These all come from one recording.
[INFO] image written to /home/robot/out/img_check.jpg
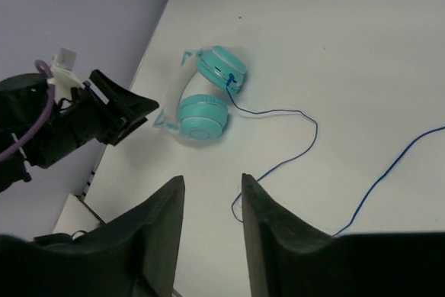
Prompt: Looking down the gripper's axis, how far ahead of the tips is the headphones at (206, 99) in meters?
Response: approx. 0.266 metres

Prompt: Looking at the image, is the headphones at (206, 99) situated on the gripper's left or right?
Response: left

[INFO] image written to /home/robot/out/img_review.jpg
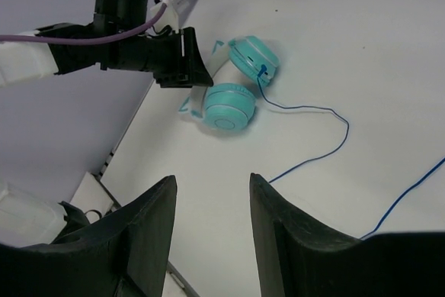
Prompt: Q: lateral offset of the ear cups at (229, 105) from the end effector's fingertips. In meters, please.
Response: 0.016 metres to the right

